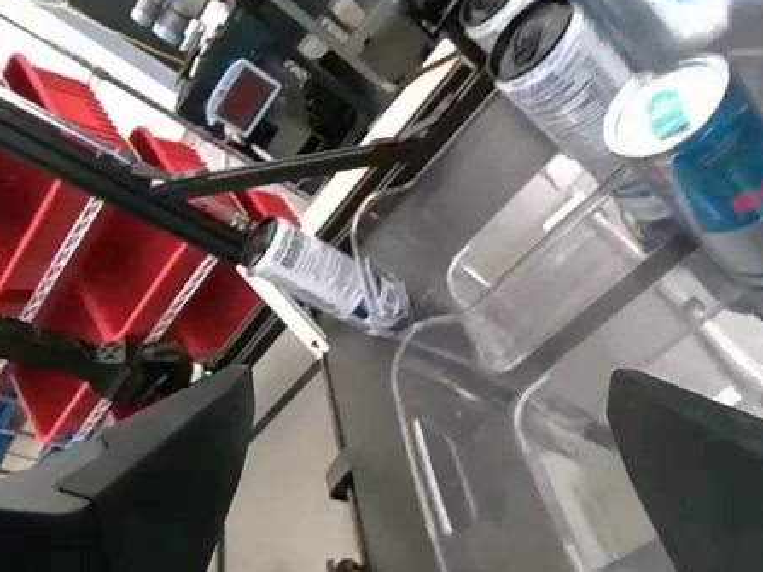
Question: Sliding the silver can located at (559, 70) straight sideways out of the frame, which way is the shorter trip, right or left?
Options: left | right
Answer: right

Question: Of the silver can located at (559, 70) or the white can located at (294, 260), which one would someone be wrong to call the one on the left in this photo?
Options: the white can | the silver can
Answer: the silver can

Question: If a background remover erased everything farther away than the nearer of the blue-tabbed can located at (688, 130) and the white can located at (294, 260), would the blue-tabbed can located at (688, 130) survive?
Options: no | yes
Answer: yes

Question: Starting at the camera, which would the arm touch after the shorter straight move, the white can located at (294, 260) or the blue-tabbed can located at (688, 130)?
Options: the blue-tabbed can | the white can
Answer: the blue-tabbed can

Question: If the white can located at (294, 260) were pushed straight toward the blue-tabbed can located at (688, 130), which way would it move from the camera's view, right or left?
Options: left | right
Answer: right

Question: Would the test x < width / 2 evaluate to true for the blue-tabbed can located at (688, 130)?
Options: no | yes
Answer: no

